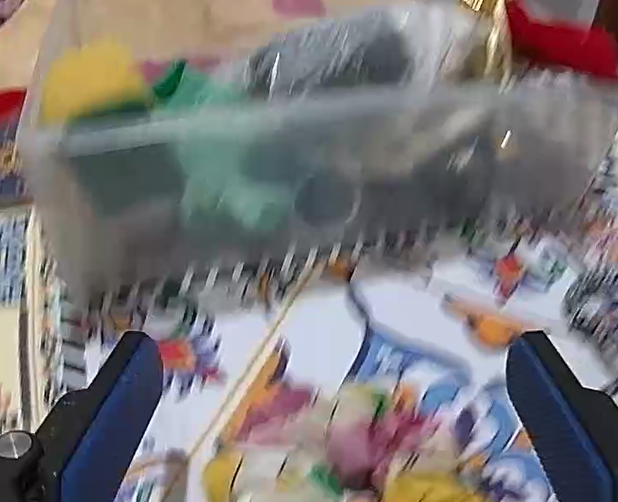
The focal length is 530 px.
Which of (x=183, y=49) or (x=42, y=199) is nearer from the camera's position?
(x=42, y=199)

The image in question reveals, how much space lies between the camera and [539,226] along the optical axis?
0.238m

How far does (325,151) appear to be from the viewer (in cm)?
17.1

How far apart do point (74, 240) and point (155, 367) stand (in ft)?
0.236

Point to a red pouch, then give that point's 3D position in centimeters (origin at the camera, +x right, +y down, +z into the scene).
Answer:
[566, 46], at (11.1, -8.7, 19.4)

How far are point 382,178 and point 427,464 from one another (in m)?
0.103

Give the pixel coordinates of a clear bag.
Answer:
[335,54]

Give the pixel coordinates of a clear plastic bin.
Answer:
[318, 162]

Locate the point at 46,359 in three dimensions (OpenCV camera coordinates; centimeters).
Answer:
(-9.4, 4.0, 16.8)

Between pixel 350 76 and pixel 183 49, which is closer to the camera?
pixel 350 76

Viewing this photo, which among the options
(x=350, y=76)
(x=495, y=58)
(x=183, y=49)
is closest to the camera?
(x=350, y=76)

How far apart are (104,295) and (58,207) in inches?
1.98

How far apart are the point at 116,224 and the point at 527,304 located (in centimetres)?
16.1

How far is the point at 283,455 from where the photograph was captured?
13.7 cm

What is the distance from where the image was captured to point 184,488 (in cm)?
14.4

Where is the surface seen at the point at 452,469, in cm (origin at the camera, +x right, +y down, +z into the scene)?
(4.0, 6.4, 13.9)

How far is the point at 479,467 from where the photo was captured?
0.154m

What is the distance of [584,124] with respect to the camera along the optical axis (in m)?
0.206

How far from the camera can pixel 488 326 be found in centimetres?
19.5

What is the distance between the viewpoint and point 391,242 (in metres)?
0.224
